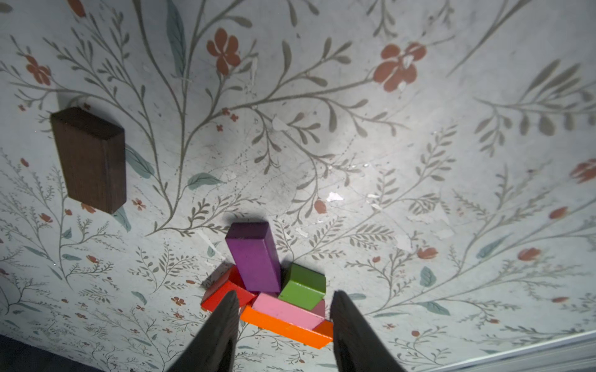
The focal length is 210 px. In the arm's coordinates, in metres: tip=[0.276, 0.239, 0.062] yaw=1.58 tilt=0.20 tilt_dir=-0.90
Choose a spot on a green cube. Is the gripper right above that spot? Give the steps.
Green cube: pixel (303, 288)
Spot straight below the gripper: (304, 215)
Gap right in the picture ≈ 0.002 m
Gap up in the picture ≈ -0.057 m
Picture right, in the arm's axes = (cos(yaw), sin(yaw)) = (cos(1.58), sin(1.58)) = (-0.009, 1.000)
Picture up, in the arm's axes = (-sin(yaw), cos(yaw)) = (-1.000, -0.009)
Move = gap right × picture right + gap up × picture up = 0.002 × (-0.009, 1.000) + (-0.057) × (-1.000, -0.009) = (0.057, 0.003) m
Target = tip + move = (0.276, 0.239) + (0.057, 0.003) = (0.333, 0.242) m
Distance to move = √(0.057² + 0.003²) = 0.057 m
Lined up (within 0.02 m)? 0.057 ≥ 0.02, so no
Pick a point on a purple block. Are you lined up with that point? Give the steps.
Purple block: pixel (252, 257)
Spot straight below the gripper: (304, 215)
Gap right in the picture ≈ -0.034 m
Gap up in the picture ≈ -0.029 m
Picture right, in the arm's axes = (cos(yaw), sin(yaw)) = (cos(1.58), sin(1.58)) = (-0.009, 1.000)
Picture up, in the arm's axes = (-sin(yaw), cos(yaw)) = (-1.000, -0.009)
Move = gap right × picture right + gap up × picture up = -0.034 × (-0.009, 1.000) + (-0.029) × (-1.000, -0.009) = (0.029, -0.034) m
Target = tip + move = (0.276, 0.239) + (0.029, -0.034) = (0.305, 0.205) m
Distance to move = √(0.029² + (-0.034)²) = 0.045 m
Lined up (within 0.02 m)? 0.045 ≥ 0.02, so no
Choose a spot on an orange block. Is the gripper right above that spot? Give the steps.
Orange block: pixel (291, 329)
Spot straight below the gripper: (304, 215)
Gap right in the picture ≈ -0.006 m
Gap up in the picture ≈ -0.127 m
Picture right, in the arm's axes = (cos(yaw), sin(yaw)) = (cos(1.58), sin(1.58)) = (-0.009, 1.000)
Picture up, in the arm's axes = (-sin(yaw), cos(yaw)) = (-1.000, -0.009)
Move = gap right × picture right + gap up × picture up = -0.006 × (-0.009, 1.000) + (-0.127) × (-1.000, -0.009) = (0.127, -0.005) m
Target = tip + move = (0.276, 0.239) + (0.127, -0.005) = (0.403, 0.234) m
Distance to move = √(0.127² + (-0.005)²) = 0.127 m
Lined up (within 0.02 m)? 0.127 ≥ 0.02, so no
